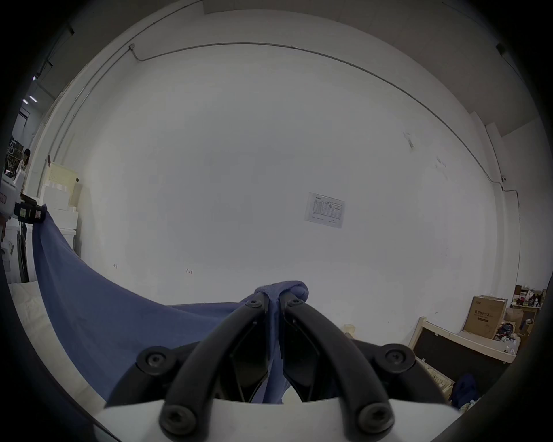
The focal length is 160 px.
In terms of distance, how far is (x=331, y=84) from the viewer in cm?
101.4

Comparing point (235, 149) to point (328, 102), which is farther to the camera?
point (328, 102)

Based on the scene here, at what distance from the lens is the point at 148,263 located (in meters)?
0.796

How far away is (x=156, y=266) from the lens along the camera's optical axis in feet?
2.624

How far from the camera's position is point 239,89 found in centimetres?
96.4

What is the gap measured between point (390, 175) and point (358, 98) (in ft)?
2.376

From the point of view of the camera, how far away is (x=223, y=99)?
3.104 ft

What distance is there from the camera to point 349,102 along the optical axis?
994mm

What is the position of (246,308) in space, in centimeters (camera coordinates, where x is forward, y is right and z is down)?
(8.0, -1.7, 4.7)

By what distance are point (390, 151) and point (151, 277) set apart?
186.4 cm

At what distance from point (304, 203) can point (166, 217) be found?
0.822 metres

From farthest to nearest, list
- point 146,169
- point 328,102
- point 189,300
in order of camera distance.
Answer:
point 328,102
point 146,169
point 189,300

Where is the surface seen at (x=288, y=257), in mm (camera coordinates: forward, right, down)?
(855, 60, 194)

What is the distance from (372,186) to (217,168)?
38.10 inches

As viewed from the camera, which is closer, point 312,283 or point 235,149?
point 312,283

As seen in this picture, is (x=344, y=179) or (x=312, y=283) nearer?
(x=312, y=283)

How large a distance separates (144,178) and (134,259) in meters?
0.541

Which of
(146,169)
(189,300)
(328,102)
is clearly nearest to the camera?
(189,300)

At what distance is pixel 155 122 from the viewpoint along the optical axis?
2.939 ft

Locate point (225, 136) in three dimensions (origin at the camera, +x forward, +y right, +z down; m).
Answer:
(0.910, -0.321, -0.532)

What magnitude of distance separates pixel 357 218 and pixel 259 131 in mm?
805

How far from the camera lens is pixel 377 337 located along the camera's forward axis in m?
0.824

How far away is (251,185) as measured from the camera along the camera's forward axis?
0.884 meters
